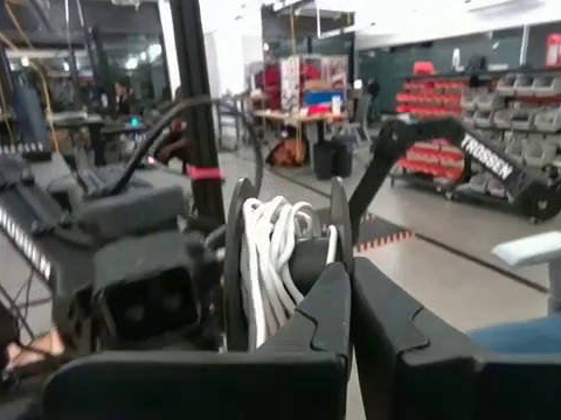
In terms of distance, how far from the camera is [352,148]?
187.49 inches

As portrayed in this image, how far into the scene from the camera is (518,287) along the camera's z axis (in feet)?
6.746

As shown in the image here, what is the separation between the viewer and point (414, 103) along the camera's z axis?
380.1cm

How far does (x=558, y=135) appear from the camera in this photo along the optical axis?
2.744 m

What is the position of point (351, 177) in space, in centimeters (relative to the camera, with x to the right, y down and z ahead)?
(91.3, -41.1, 480.2)

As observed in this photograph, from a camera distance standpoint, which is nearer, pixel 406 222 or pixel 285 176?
pixel 406 222

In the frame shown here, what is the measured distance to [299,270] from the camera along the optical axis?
117 mm

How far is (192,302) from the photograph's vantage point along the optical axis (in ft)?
0.674

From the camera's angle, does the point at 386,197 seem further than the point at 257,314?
Yes

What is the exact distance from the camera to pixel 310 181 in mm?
4653

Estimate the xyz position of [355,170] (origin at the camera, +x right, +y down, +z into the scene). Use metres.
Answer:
(0.995, -0.512, 4.908)

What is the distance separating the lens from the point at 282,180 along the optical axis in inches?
188.27

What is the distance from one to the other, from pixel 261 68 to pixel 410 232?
3.684 meters

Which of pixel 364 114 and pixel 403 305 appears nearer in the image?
pixel 403 305

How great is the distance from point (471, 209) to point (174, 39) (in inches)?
133.69

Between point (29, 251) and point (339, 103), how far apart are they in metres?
4.963

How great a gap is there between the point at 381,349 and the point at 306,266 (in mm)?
51
